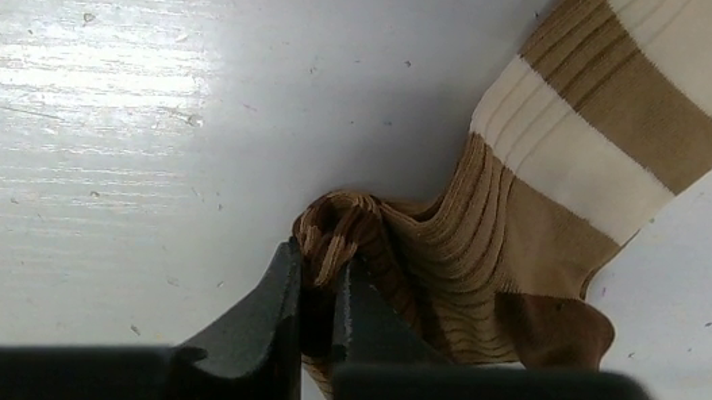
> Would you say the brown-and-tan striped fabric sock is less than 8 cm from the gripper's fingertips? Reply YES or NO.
NO
